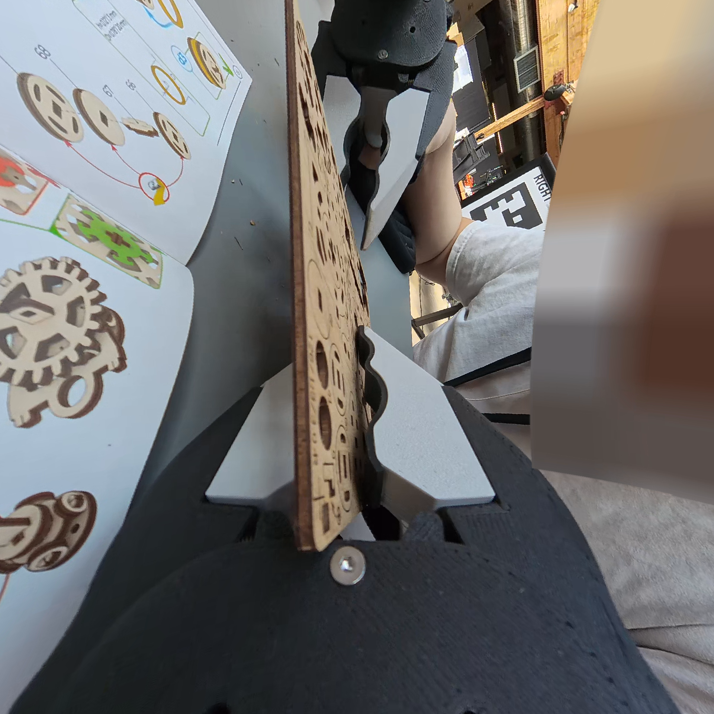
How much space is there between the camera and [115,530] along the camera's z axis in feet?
0.229

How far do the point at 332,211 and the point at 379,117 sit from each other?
0.167 meters

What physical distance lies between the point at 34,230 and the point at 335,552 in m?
0.095

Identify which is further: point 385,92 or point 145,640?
point 385,92

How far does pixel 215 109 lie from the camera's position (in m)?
0.152

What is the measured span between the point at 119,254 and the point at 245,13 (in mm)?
231

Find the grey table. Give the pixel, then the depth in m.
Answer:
(254, 216), 0.160 m

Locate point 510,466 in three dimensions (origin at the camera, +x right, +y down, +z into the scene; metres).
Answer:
(0.036, 0.026, 0.071)

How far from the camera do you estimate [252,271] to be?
14.8 cm

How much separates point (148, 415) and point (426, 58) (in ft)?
0.808

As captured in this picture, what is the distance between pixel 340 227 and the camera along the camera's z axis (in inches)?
5.18

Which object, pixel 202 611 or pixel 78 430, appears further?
pixel 78 430

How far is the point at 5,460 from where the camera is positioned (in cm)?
5.6

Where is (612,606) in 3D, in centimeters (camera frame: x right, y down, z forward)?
(4.1, 4.0, 4.9)

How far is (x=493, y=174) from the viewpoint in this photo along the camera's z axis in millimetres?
4002

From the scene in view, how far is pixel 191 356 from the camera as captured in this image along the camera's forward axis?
4.34 inches

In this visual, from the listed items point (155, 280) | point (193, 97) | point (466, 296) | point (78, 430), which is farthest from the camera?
point (466, 296)

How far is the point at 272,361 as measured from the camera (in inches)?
5.74
